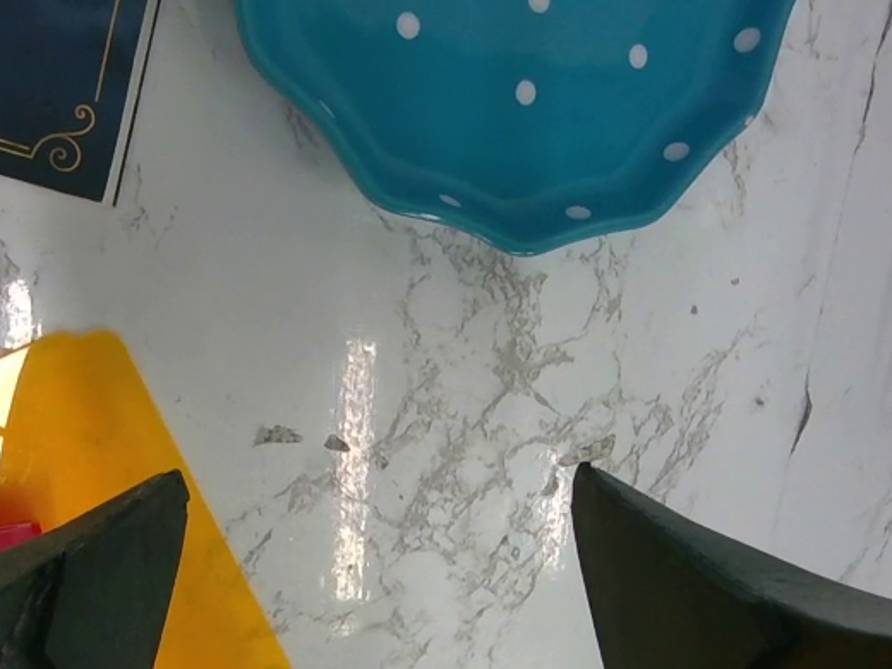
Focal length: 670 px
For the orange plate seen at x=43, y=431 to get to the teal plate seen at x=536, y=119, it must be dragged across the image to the right.
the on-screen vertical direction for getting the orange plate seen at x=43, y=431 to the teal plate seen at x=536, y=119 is up
